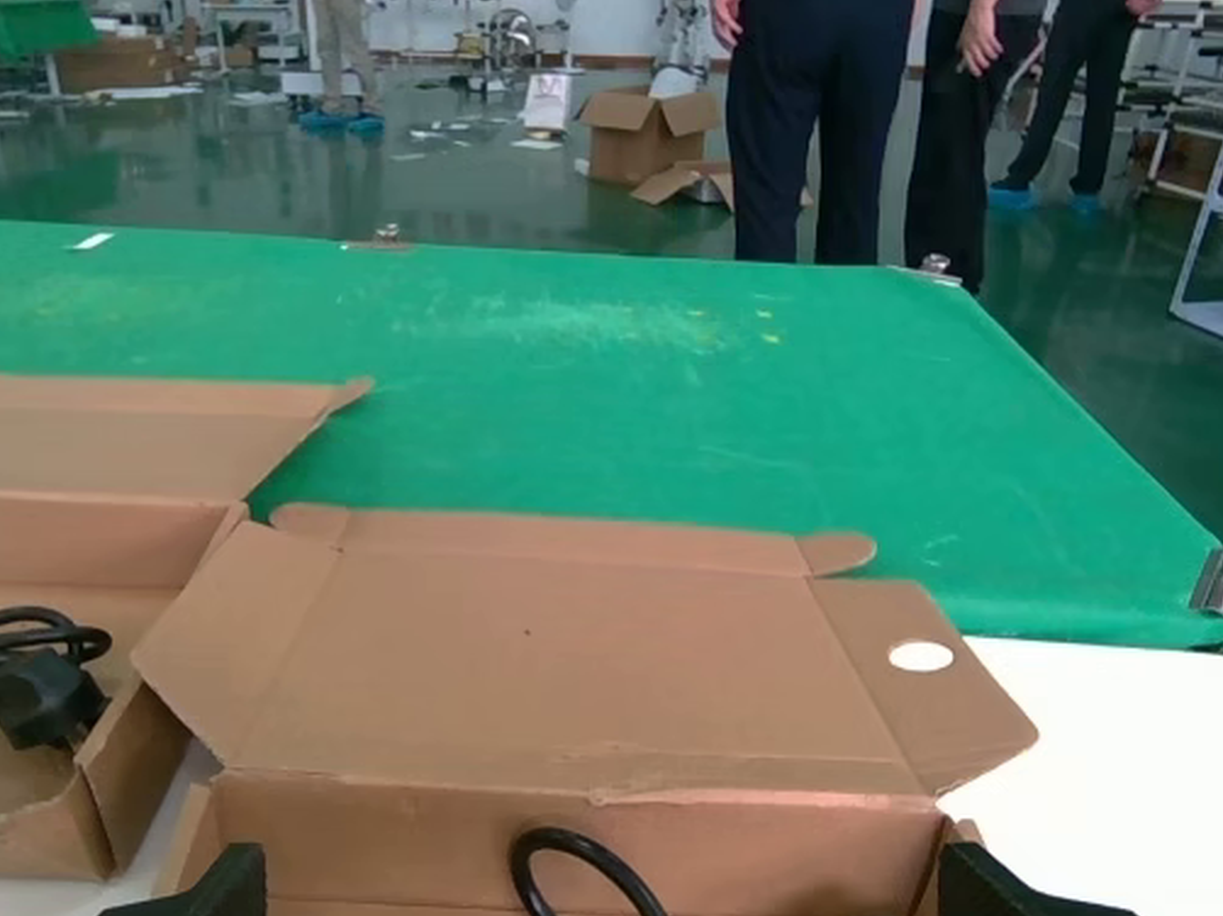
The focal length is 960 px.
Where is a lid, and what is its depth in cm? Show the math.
Location: (371, 646)
Edge pixels: (150, 634), (992, 679)
Span in pixels = √((992 − 150)² + (679 − 634)²) = 843 px
Real span ≈ 31.7 cm
Distance = focal length × real span ÷ span in pixels = 960 × 31.7 ÷ 843 = 36.1 cm
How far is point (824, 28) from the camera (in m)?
1.753
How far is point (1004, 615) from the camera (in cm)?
46.3
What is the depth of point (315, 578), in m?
0.428
